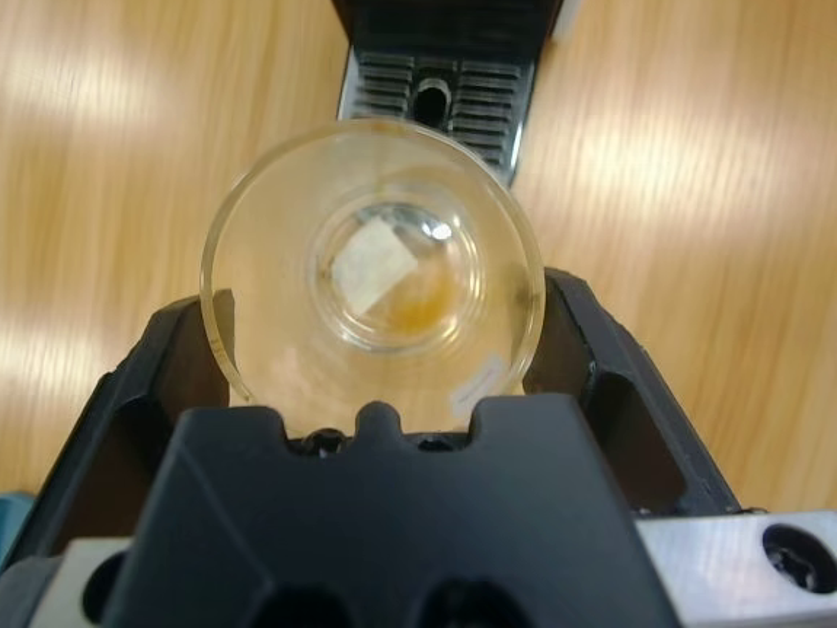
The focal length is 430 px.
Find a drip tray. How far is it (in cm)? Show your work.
Location: (469, 99)
Edges: (343, 90), (522, 124)
Apparent size = √((522 - 343)² + (124 - 90)²) = 182 px
Actual size ≈ 8.1 cm
Distance from the camera = focal length · actual size / apparent size = 430 · 8.1 / 182 = 19.1 cm
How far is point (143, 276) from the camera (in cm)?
24.7
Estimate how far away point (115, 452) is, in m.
0.07
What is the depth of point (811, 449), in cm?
18.3
